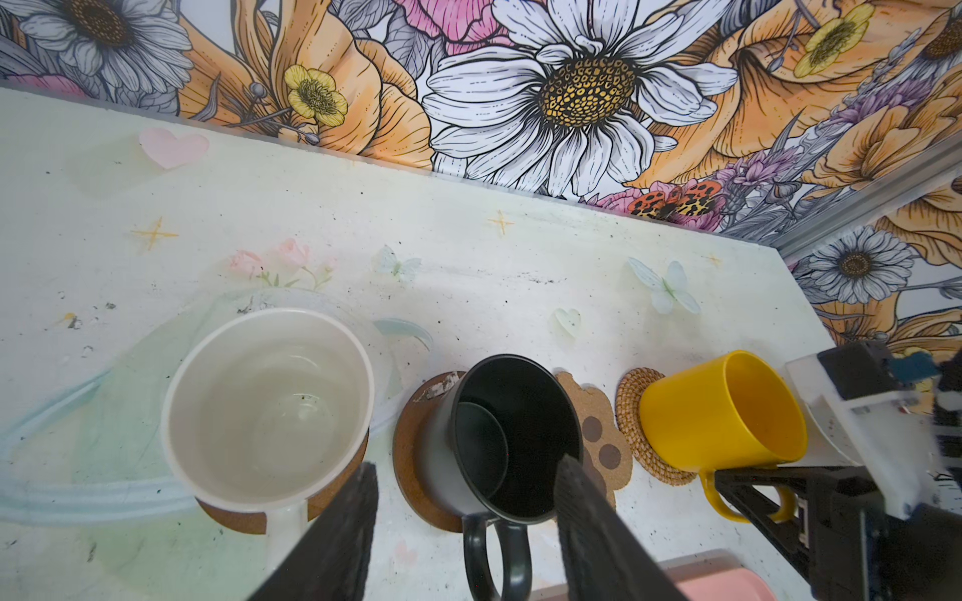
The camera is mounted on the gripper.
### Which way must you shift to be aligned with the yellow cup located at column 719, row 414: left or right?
right

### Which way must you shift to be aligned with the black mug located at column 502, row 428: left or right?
right

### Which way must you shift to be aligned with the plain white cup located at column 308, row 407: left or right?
left

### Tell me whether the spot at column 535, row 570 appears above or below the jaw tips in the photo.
below

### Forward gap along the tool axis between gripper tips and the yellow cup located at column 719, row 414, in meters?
0.131 meters

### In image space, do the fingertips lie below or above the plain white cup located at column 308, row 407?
below

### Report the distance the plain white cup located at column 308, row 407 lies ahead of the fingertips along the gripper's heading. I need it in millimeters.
117 millimeters

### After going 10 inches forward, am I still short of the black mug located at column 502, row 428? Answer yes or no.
no

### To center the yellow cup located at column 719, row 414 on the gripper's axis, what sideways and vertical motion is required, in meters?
right by 0.199 meters, down by 0.112 meters

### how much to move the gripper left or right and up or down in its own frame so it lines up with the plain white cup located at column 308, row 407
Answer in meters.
left by 0.110 meters, down by 0.088 meters

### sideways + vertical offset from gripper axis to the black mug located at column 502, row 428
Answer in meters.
right by 0.030 meters, down by 0.130 meters

